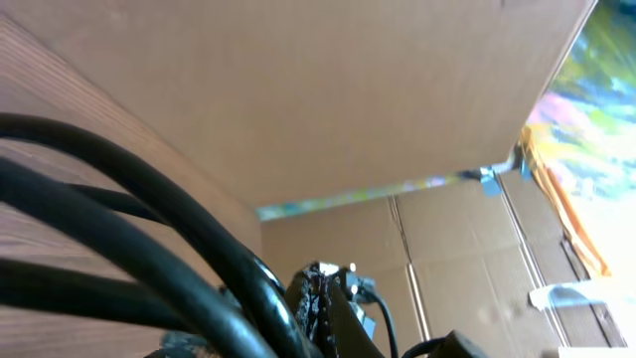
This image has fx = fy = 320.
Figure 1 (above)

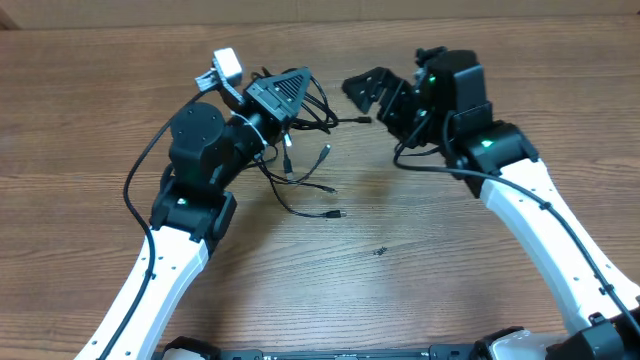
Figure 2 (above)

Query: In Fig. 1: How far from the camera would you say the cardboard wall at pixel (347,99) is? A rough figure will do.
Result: Maybe 59 cm.
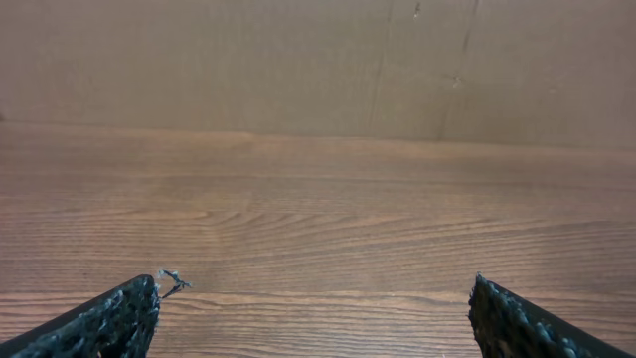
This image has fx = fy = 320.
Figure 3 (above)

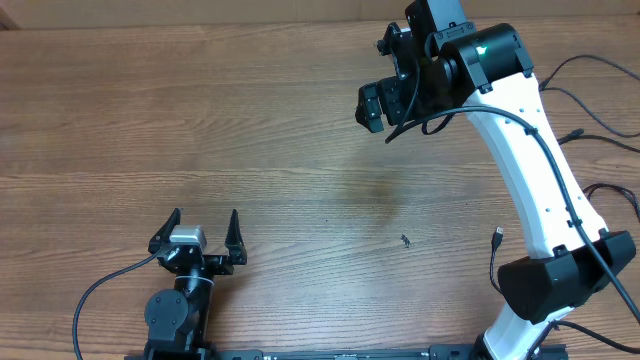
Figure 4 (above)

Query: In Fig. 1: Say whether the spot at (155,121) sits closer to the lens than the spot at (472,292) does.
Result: yes
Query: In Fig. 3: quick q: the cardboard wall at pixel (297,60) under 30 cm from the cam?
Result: no
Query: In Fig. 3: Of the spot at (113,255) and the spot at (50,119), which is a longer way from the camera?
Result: The spot at (50,119) is farther.
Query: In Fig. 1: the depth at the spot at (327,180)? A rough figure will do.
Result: The depth is 87 cm.
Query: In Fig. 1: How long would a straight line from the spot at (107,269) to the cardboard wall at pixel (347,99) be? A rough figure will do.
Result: It's about 46 cm.
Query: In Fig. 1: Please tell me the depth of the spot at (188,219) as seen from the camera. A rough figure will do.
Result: The camera is 6 cm from the spot at (188,219).
